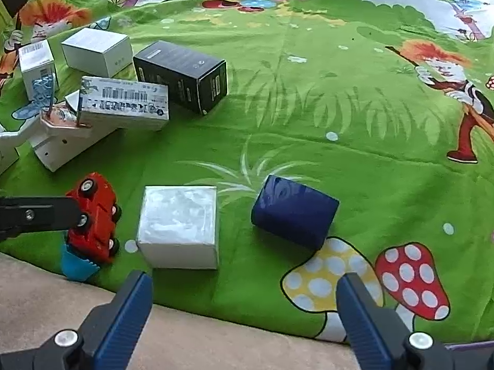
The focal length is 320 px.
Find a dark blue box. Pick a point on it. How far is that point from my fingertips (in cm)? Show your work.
Where the fingertips would meet: at (247, 278), depth ≈ 12.9 cm
Dark blue box: at (294, 215), depth ≈ 18.9 cm
Ahead = object depth − fingertip depth = 18.9 − 12.9 = 6.0 cm
Right of the fingertips ≈ 2.9 cm
Down from the fingertips ≈ -2.1 cm
Straight-line distance = √(ahead² + right² + down²) = √(6.0² + 2.9² + (-2.1)²) = 7.0 cm
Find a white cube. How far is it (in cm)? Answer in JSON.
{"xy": [181, 226], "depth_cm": 17.0}
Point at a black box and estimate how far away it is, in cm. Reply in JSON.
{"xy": [182, 74], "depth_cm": 24.7}
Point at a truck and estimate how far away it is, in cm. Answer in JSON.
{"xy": [95, 215], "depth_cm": 18.0}
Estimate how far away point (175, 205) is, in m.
0.178
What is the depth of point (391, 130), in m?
0.265
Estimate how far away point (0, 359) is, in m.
0.060
